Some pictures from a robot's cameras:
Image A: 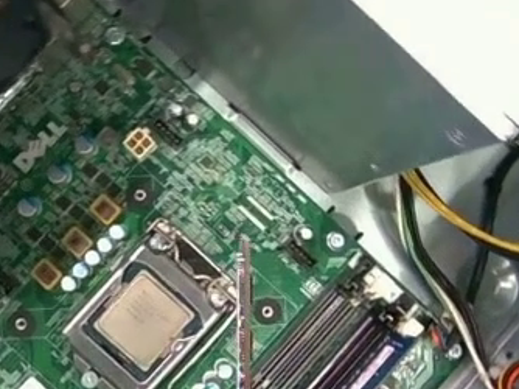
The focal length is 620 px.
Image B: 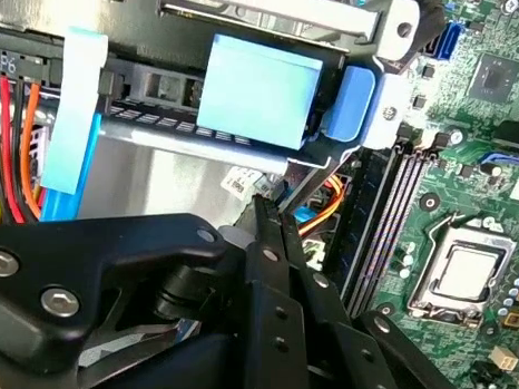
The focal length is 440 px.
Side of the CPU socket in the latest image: right.
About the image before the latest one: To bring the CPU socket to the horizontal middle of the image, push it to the right.
